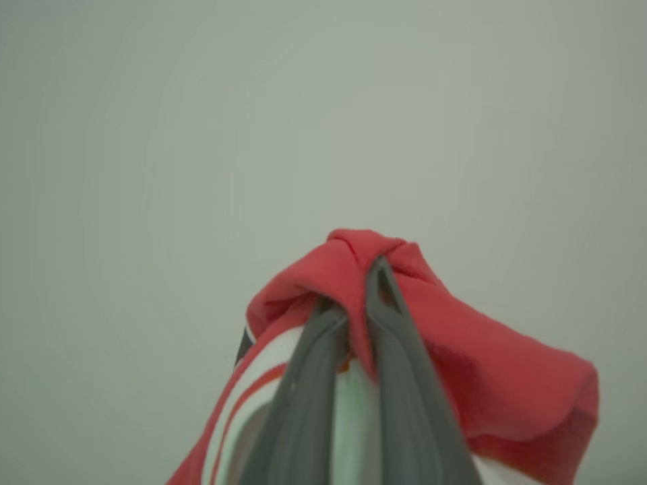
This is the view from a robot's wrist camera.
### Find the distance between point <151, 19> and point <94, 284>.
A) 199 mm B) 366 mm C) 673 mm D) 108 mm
B)

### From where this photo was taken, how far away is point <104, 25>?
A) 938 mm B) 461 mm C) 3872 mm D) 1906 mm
B)

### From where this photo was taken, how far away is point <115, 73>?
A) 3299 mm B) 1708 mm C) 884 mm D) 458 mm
D)

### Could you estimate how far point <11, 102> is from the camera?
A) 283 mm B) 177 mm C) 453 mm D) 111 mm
C)

